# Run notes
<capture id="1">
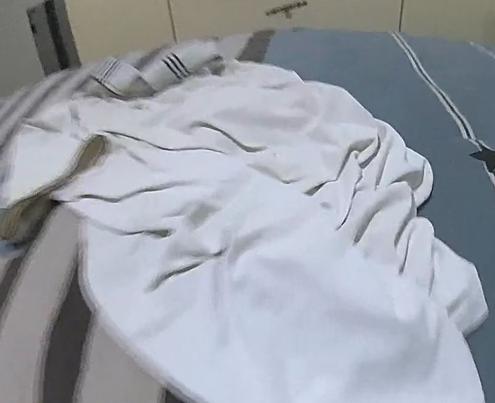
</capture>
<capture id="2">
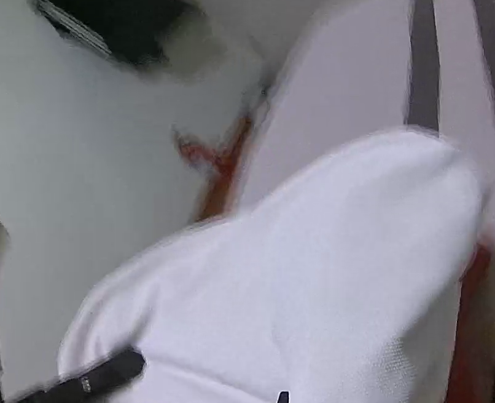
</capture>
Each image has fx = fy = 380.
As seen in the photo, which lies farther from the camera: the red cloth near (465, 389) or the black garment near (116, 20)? My answer is the black garment.
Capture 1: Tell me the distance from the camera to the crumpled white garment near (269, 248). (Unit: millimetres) The depth is 237 millimetres.
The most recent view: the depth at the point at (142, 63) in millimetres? Depth: 1906 millimetres.
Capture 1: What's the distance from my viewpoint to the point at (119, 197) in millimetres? The point at (119, 197) sits about 329 millimetres away.
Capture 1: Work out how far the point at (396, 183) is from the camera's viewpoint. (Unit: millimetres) About 256 millimetres from the camera.
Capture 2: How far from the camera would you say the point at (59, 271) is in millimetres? The depth is 1514 millimetres.
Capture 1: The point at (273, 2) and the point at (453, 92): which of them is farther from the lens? The point at (273, 2), I'd say.
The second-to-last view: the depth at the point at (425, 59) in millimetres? 507 millimetres or so.
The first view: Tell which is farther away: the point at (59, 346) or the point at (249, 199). the point at (249, 199)
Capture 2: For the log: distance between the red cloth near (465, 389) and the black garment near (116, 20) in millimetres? My estimate is 2170 millimetres.
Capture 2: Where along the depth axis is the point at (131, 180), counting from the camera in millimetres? That's 1848 millimetres.
